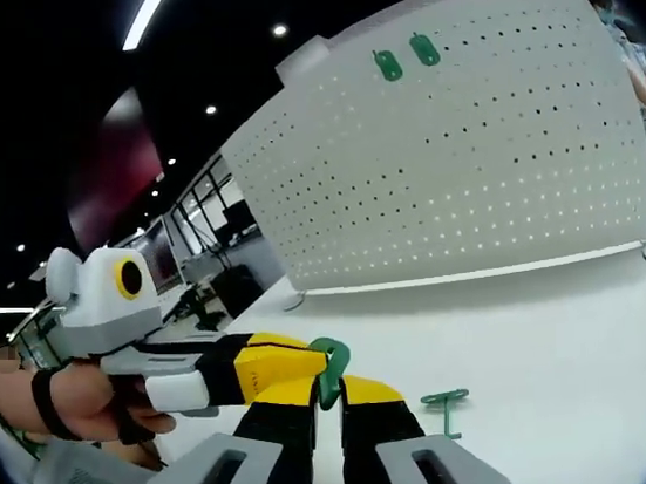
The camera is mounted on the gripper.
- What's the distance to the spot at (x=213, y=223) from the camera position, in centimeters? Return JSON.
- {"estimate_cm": 561.6}
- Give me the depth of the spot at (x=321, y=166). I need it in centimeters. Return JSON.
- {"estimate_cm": 37.0}
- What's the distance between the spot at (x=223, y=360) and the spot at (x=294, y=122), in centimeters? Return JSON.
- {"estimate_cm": 35.1}
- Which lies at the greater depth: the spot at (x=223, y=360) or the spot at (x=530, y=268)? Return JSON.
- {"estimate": "spot at (x=530, y=268)"}
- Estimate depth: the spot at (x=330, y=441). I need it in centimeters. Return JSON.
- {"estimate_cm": 18.3}
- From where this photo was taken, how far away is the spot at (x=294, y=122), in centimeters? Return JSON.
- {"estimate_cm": 35.5}
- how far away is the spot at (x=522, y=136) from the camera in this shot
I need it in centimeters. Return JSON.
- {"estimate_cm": 19.9}
